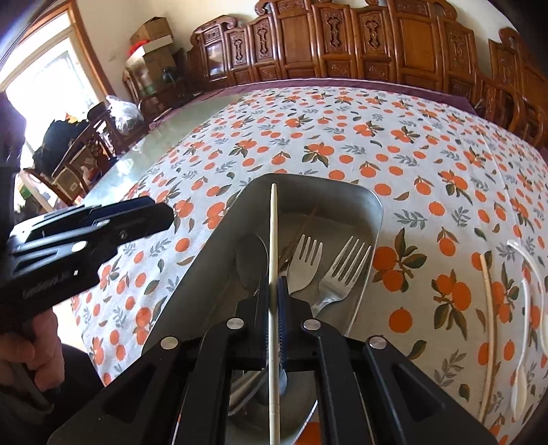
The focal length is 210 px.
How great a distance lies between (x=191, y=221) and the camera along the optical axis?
266mm

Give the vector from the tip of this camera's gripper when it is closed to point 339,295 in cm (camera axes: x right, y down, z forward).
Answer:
(5.4, 1.7, 3.3)

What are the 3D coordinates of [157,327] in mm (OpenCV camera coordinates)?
(-85, 71, 127)

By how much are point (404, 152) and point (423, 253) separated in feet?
0.565

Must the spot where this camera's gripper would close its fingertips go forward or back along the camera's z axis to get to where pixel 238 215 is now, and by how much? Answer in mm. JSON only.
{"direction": "forward", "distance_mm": 59}

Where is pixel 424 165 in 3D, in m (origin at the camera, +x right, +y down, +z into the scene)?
(0.210, -0.092, 0.228)

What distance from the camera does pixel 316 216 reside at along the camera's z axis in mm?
211

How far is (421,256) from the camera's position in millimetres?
161

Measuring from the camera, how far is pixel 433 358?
10.7 centimetres

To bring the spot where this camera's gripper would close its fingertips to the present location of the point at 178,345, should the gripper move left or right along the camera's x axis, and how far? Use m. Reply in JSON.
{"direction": "left", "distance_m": 0.036}

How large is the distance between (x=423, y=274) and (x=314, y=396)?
0.137m

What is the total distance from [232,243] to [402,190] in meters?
0.200

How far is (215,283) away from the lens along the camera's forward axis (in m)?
0.179

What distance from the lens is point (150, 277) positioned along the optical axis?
0.227 metres

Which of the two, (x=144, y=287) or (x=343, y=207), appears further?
(x=144, y=287)

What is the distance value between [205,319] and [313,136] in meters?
0.309

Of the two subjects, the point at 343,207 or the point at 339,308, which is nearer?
the point at 339,308

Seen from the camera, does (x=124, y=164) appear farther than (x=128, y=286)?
Yes

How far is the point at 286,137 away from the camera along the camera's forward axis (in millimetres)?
339

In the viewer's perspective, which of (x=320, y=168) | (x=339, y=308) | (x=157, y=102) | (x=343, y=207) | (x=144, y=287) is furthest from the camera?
(x=157, y=102)

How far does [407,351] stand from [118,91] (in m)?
2.409

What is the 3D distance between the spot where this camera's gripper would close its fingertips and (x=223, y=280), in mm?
76

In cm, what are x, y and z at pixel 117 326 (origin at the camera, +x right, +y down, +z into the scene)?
(-19.5, 12.0, 19.1)

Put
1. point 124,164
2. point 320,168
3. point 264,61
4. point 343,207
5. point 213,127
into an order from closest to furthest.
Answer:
point 343,207 → point 320,168 → point 213,127 → point 124,164 → point 264,61

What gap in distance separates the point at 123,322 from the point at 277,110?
0.507 meters

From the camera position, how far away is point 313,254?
0.566ft

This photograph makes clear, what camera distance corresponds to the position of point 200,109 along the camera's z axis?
65.4cm
